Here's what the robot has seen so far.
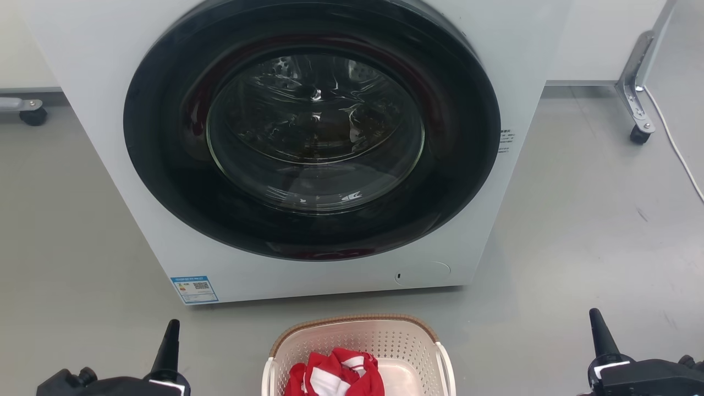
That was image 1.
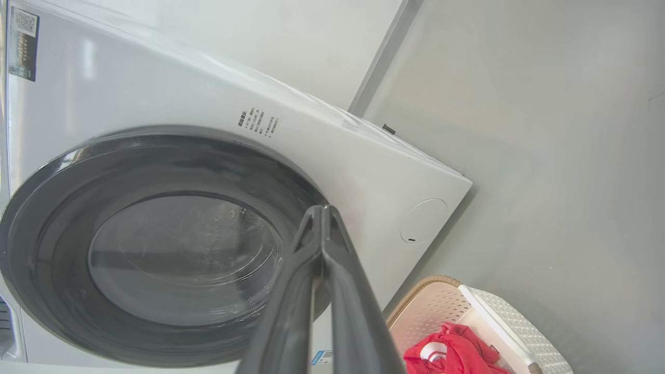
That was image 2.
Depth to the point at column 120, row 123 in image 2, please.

Roughly 30.6 centimetres from the viewpoint.

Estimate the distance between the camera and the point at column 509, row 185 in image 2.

49.7 centimetres.

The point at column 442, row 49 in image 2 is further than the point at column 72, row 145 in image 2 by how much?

The gap is 47.4 centimetres.

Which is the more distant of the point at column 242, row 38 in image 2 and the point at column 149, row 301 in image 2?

The point at column 242, row 38 in image 2, I'd say.

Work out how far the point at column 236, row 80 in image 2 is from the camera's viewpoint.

Maybe 32.4 centimetres.

